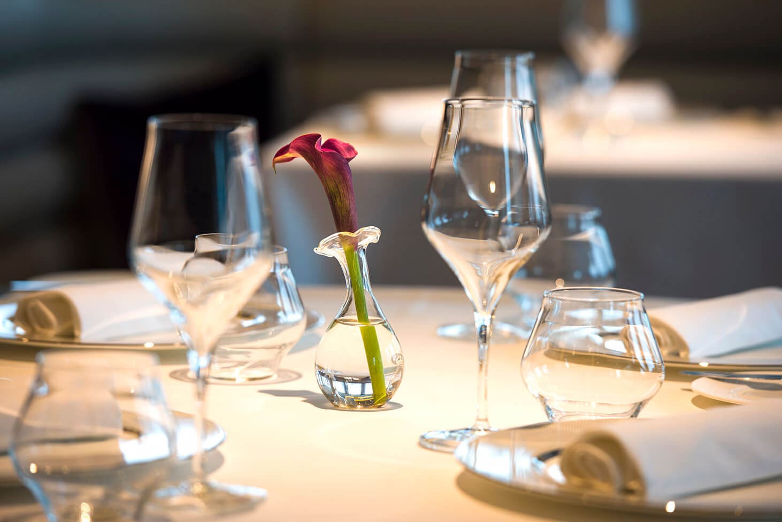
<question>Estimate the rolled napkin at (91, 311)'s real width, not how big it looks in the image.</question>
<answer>0.045 m</answer>
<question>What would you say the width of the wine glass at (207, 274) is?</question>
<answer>0.076 m</answer>
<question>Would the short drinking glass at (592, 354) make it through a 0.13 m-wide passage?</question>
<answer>Yes</answer>
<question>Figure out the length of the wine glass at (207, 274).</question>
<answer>0.216 m</answer>
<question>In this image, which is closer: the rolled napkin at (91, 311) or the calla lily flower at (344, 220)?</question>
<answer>The calla lily flower</answer>
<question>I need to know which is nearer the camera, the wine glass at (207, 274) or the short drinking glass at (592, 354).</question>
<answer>The wine glass</answer>
